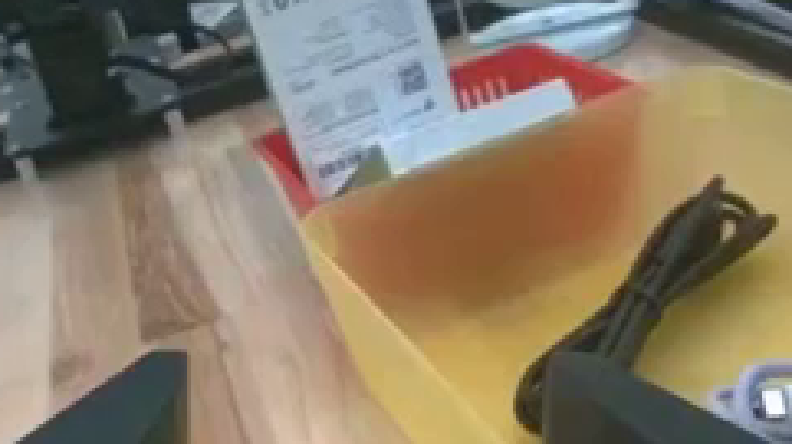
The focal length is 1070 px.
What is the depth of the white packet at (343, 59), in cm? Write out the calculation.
Real span ≈ 8.4 cm
Endpoints: (270, 84), (435, 29)
Apparent span = √((435 − 270)² + (84 − 29)²) = 174 px
Distance = focal length × real span ÷ apparent span = 1070 × 8.4 ÷ 174 = 51.7 cm
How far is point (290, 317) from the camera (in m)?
0.472
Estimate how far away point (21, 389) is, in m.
0.478
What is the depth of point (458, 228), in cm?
42.3
